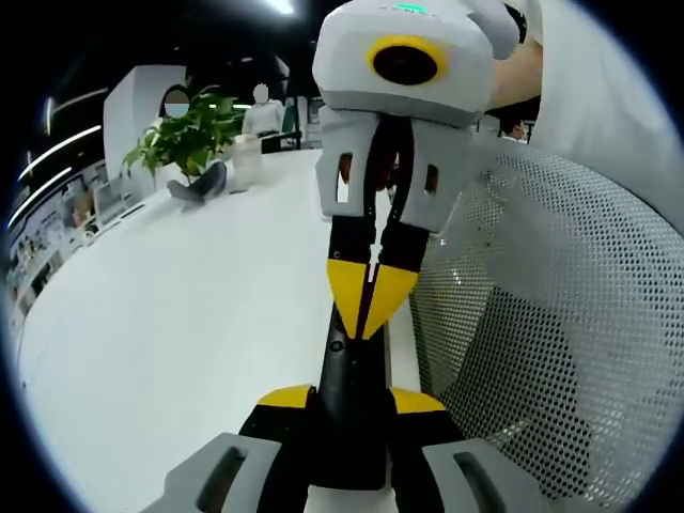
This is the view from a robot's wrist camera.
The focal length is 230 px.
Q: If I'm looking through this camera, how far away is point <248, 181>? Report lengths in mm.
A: Point <248, 181> sits about 495 mm away.
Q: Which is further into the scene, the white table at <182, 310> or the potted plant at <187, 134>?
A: The potted plant is farther.
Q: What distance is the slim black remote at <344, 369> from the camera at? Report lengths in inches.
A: Depth: 4.3 in.
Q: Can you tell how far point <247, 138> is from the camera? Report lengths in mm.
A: Maybe 432 mm.
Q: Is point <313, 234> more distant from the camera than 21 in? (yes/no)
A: no
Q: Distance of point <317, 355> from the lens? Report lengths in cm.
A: 14.8 cm, roughly.
